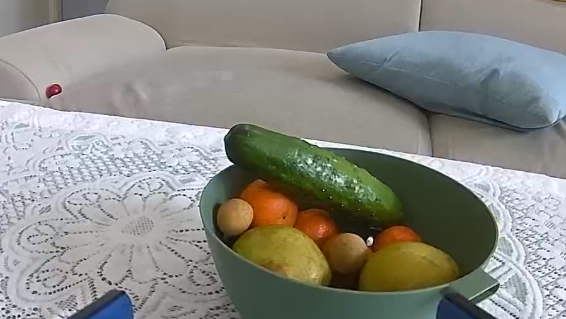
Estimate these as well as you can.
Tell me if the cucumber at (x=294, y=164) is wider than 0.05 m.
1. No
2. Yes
1. No
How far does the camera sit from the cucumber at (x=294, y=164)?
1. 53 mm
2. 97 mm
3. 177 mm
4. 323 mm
4. 323 mm
